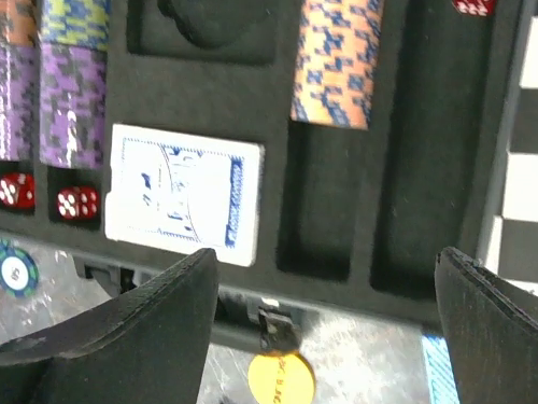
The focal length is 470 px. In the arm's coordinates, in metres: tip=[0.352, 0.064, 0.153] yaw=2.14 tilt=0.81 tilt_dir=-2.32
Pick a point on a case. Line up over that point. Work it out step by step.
Case: pixel (376, 192)
Where the gripper would land: (375, 218)
Error right in the image ≈ 0.000 m
Error up in the image ≈ 0.013 m
Image right, in the arm's axes = (cos(yaw), sin(yaw)) = (cos(2.14), sin(2.14)) = (-0.539, 0.842)
Image up, in the arm's axes = (-sin(yaw), cos(yaw)) = (-0.842, -0.539)
Move = error right * image right + error up * image up = 0.000 * (-0.539, 0.842) + 0.013 * (-0.842, -0.539) = (-0.011, -0.007) m
Target = tip + move = (0.352, 0.064) + (-0.011, -0.007) = (0.341, 0.057) m
Length of the move = sqrt((-0.011)^2 + (-0.007)^2) = 0.013 m
Lined up already (within 0.02 m)? 0.013 < 0.02, so yes
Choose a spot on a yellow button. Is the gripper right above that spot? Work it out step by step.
Yellow button: pixel (281, 375)
Where the gripper would land: (375, 218)
Error right in the image ≈ -0.074 m
Error up in the image ≈ -0.120 m
Image right, in the arm's axes = (cos(yaw), sin(yaw)) = (cos(2.14), sin(2.14)) = (-0.539, 0.842)
Image up, in the arm's axes = (-sin(yaw), cos(yaw)) = (-0.842, -0.539)
Move = error right * image right + error up * image up = -0.074 * (-0.539, 0.842) + (-0.120) * (-0.842, -0.539) = (0.141, 0.002) m
Target = tip + move = (0.352, 0.064) + (0.141, 0.002) = (0.493, 0.066) m
Length of the move = sqrt(0.141^2 + 0.002^2) = 0.141 m
Lined up (within 0.02 m)? 0.141 >= 0.02, so no
